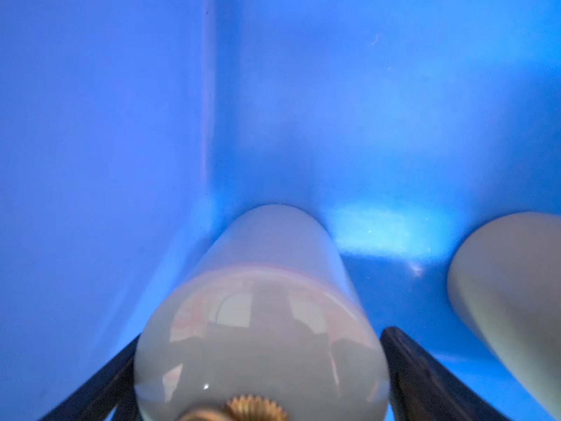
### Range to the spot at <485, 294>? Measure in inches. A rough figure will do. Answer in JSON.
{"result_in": 5}

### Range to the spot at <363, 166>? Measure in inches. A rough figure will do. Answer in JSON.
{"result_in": 6}

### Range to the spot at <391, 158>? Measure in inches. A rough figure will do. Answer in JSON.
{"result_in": 5}

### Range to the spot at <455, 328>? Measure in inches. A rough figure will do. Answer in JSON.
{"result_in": 6}

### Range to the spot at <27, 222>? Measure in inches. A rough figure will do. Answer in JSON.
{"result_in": 2}

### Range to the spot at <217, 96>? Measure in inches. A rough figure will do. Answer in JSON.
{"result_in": 5}

